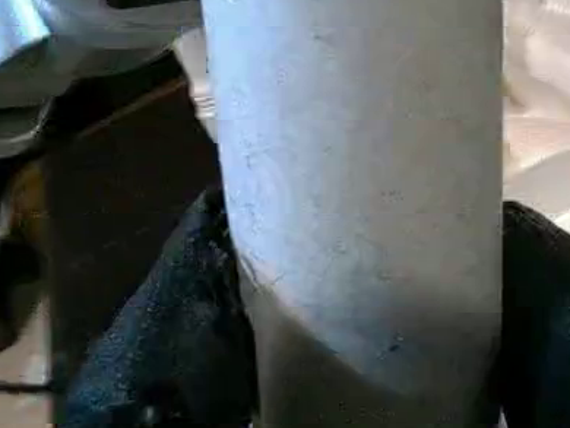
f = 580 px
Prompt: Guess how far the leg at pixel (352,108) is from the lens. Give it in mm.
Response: Somewhere near 70 mm.

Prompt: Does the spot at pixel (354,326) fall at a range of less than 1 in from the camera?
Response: no

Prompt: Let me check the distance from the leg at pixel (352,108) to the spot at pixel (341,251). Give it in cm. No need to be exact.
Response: Straight line: 2 cm.

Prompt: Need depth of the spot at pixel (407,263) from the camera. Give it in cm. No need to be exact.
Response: That's 7 cm.

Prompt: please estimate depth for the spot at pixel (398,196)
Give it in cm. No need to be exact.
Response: That's 7 cm.

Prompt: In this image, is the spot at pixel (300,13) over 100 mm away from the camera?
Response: no

